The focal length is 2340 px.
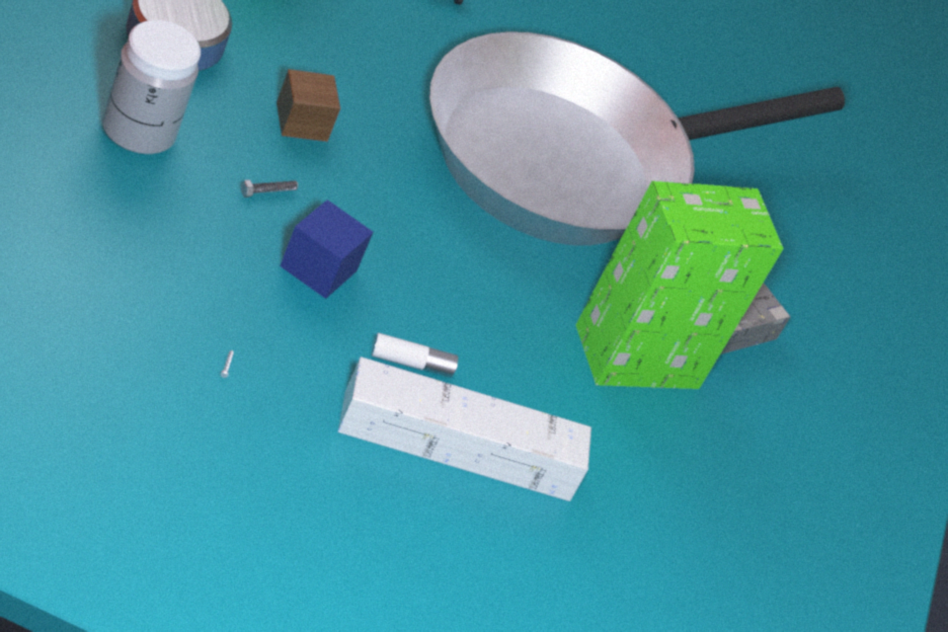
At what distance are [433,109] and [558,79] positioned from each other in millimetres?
175

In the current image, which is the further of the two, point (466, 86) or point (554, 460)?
point (466, 86)

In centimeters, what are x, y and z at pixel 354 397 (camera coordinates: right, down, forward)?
(-8.8, 6.0, 170.9)

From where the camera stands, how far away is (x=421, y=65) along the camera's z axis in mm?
2062

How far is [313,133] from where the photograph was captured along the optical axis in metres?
1.941

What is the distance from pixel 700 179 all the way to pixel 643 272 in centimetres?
31.2

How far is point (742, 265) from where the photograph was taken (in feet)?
5.857

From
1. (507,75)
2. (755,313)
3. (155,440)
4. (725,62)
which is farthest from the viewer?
(725,62)

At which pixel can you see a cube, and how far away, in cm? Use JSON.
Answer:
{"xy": [326, 249], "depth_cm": 179.9}

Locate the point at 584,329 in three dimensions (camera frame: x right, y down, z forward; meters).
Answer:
(0.089, 0.011, 1.883)

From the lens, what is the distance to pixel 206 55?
6.380 feet

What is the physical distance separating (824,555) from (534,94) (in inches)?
20.26

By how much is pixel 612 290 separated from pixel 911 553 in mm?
315

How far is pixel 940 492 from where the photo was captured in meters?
1.907

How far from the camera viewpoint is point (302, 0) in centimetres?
206.9

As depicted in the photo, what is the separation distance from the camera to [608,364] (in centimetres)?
184.2

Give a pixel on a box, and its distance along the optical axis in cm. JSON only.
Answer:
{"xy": [465, 429], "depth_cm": 172.4}

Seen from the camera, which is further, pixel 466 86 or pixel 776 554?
pixel 466 86

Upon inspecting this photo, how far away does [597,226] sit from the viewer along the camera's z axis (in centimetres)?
192.1
